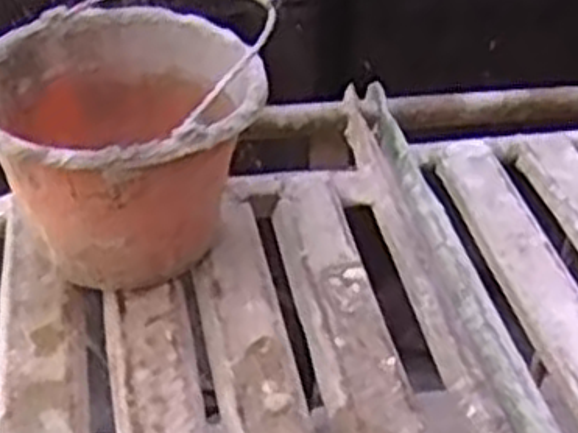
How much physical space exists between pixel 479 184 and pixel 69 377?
0.56 metres

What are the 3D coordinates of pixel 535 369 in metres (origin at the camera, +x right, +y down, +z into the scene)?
(0.240, 0.150, 1.038)

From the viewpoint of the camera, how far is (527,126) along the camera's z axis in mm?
1454

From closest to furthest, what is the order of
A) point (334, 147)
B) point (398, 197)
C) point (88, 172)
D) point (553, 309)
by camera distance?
1. point (88, 172)
2. point (553, 309)
3. point (398, 197)
4. point (334, 147)

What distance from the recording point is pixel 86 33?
43.92 inches

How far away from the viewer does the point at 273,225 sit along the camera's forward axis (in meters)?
1.19

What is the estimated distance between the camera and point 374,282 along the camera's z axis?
1.15 m

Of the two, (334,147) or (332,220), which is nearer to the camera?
(332,220)

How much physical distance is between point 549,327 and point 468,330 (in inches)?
3.25

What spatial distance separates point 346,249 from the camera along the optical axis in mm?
1143

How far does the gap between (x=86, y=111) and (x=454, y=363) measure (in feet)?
1.57

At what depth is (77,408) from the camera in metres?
0.94

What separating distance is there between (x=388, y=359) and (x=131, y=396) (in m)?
0.24

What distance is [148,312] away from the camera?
3.453 ft

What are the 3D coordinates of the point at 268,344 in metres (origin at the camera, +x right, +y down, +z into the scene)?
(-0.019, 0.123, 1.017)

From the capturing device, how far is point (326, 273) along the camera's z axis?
1.11 m

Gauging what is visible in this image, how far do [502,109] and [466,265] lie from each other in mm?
365

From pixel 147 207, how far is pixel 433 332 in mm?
313

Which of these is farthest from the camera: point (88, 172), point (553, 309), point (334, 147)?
point (334, 147)

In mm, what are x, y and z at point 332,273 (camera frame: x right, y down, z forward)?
(45, 59, 1108)

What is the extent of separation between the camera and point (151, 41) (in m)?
1.14

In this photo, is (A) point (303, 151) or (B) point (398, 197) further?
(A) point (303, 151)

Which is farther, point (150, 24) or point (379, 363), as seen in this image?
point (150, 24)
